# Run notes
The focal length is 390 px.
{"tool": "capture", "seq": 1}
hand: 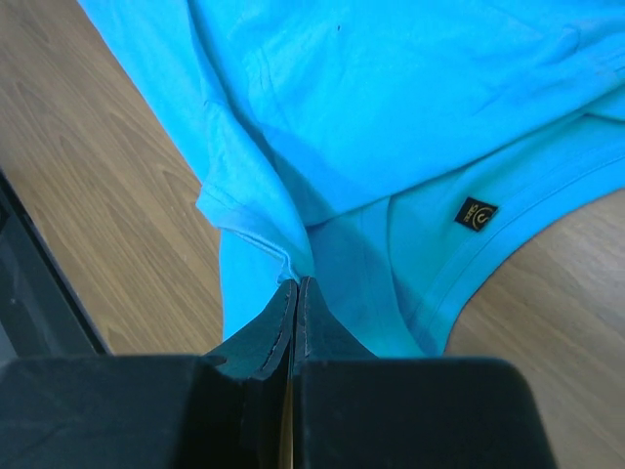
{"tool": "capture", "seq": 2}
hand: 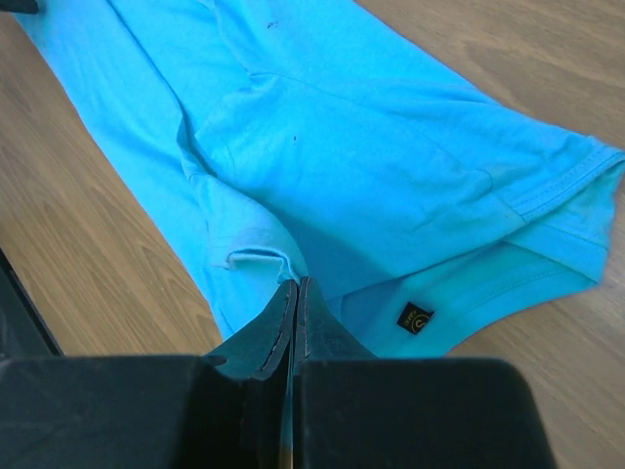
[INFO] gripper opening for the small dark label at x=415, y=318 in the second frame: 16mm
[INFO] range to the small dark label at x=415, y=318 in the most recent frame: 238mm
